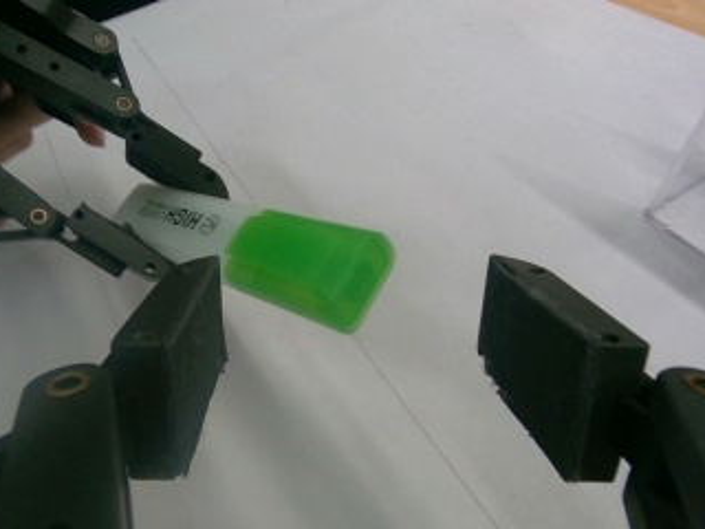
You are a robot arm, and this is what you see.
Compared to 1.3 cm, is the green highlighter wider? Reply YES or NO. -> YES.
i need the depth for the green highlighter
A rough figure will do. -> Around 12 cm.
